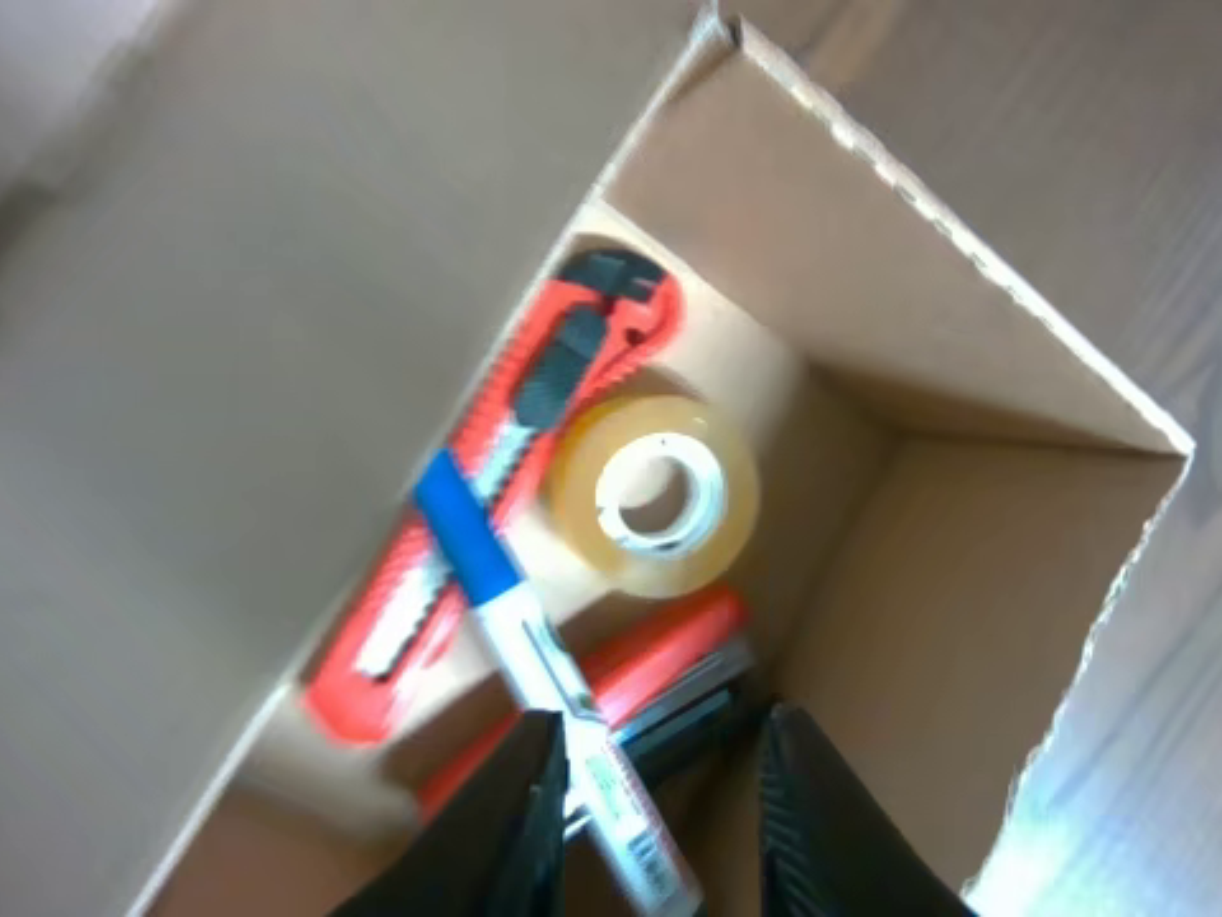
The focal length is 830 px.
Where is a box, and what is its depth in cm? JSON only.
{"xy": [169, 436], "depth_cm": 13.9}
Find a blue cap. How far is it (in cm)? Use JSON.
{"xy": [446, 497], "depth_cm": 19.8}
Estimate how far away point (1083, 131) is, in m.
0.28
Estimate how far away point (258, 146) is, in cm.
15.6
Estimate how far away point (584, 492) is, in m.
0.22
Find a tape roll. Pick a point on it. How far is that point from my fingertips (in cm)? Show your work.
Where the fingertips would meet: at (645, 752), depth ≈ 9.5 cm
Tape roll: at (655, 441), depth ≈ 22.3 cm
Forward = object depth − fingertip depth = 22.3 − 9.5 = 12.8 cm
Right of the fingertips ≈ 0.1 cm
Down from the fingertips ≈ -3.8 cm
Total distance = √(forward² + right² + down²) = √(12.8² + 0.1² + (-3.8)²) = 13.4 cm
